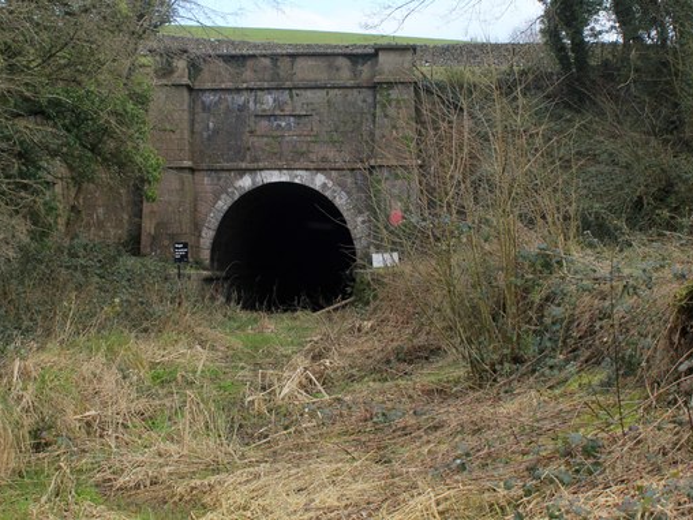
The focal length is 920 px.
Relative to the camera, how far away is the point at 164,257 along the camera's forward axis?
2014cm

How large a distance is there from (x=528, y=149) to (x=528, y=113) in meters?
0.32

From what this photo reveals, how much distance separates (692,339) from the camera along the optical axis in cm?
601

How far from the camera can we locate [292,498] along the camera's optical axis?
17.8 feet

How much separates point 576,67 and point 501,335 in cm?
1336

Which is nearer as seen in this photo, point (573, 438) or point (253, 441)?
point (573, 438)

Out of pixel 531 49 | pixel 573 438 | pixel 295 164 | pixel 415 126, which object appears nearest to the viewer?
pixel 573 438

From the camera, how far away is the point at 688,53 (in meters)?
17.0

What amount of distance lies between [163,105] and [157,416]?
12.9 metres

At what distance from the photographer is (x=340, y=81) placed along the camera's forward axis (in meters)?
20.5

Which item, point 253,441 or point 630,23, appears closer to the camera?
point 253,441

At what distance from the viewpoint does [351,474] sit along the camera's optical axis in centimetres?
581

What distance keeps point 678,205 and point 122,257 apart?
34.2 ft

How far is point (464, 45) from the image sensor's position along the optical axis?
24.3 m

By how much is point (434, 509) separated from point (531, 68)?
7.77m

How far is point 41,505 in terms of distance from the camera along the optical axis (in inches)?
227

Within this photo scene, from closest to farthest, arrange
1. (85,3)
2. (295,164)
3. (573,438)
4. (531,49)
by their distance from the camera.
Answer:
(573,438) → (85,3) → (531,49) → (295,164)

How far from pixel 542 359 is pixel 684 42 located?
11508 millimetres

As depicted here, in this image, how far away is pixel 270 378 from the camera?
912 cm

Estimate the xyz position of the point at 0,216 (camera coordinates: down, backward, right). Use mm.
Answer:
(-478, -10155, -3783)

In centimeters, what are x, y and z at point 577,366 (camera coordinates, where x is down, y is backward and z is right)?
(85, -737, 186)

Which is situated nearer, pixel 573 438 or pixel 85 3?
pixel 573 438

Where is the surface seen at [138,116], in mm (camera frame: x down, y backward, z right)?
(-2173, -14043, -3155)
